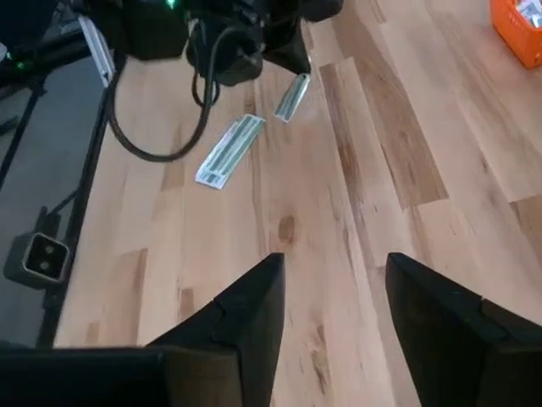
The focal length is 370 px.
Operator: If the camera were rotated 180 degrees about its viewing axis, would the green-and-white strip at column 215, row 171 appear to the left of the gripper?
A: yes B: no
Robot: B
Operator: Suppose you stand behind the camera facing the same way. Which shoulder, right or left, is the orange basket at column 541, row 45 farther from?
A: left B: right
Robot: A
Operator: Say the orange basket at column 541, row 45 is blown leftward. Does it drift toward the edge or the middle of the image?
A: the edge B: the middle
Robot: B
